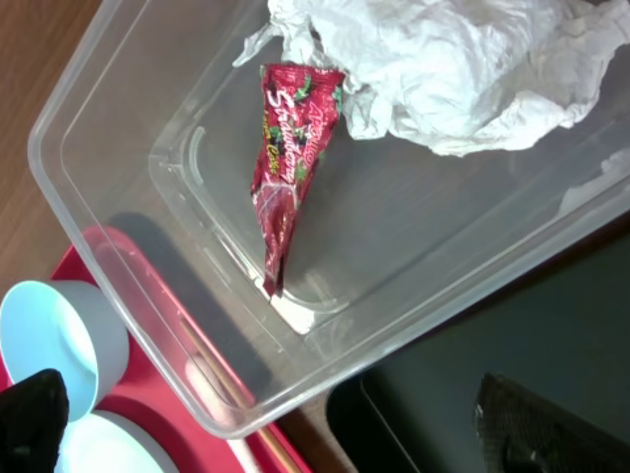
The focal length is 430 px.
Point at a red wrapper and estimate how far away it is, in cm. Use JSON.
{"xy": [302, 90], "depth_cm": 22.7}
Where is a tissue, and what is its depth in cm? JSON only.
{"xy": [474, 71], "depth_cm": 15.2}
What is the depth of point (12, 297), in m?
0.342
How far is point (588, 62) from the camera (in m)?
0.183
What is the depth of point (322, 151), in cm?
23.5
